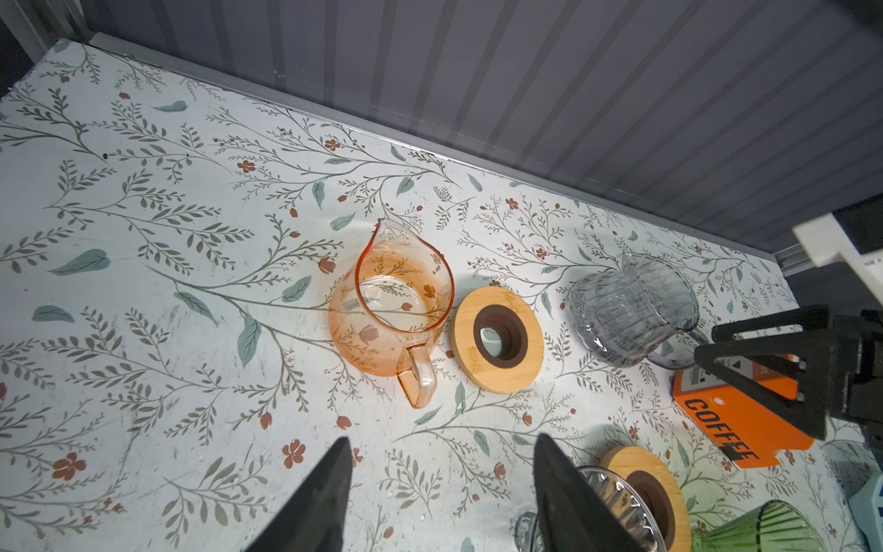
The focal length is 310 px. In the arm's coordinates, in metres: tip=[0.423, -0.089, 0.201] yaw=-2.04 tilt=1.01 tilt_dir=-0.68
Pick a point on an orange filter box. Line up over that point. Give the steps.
Orange filter box: at (749, 434)
Spot straight below the gripper: (363, 460)
Error right in the image ≈ 0.412 m
Error up in the image ≈ 0.022 m
Image right, in the arm's axes = (cos(yaw), sin(yaw)) = (cos(-2.04), sin(-2.04)) = (-0.452, -0.892)
Image up, in the arm's axes = (-sin(yaw), cos(yaw)) = (0.892, -0.452)
Move = error right × image right + error up × image up = 0.412 × (-0.452, -0.892) + 0.022 × (0.892, -0.452) = (-0.167, -0.377) m
Goal = tip + move = (0.423, -0.089) + (-0.167, -0.377) = (0.256, -0.466) m
Length of the move = √((-0.167)² + (-0.377)²) = 0.412 m
Lined up before moving (within 0.02 m)? 0.412 ≥ 0.02, so no
